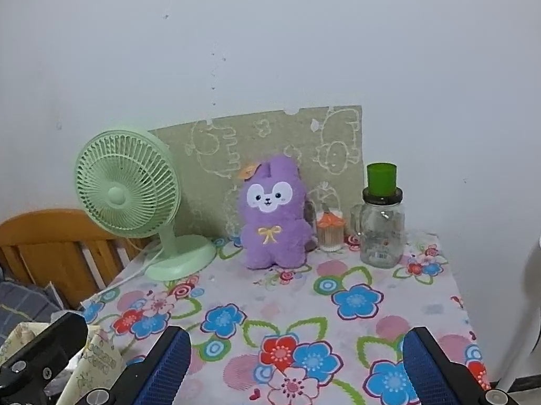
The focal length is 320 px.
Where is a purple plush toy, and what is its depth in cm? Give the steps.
Pixel: (272, 222)
Edges: (269, 158), (279, 267)
Apparent span = sqrt((279 - 269)^2 + (267 - 158)^2) = 109 px
True span ≈ 22.4 cm
Depth = focal length * true span / apparent span = 320 * 22.4 / 109 = 65.8 cm
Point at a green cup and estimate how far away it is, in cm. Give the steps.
Pixel: (382, 179)
Edges: (381, 162), (381, 196)
Apparent span = 196 - 162 = 34 px
True span ≈ 5.8 cm
Depth = focal length * true span / apparent span = 320 * 5.8 / 34 = 54.6 cm
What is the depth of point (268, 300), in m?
0.54
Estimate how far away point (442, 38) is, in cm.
48.5
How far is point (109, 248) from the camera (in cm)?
82.2
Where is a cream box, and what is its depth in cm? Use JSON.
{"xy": [89, 359], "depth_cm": 32.1}
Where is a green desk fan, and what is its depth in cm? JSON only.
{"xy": [131, 206], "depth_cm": 50.5}
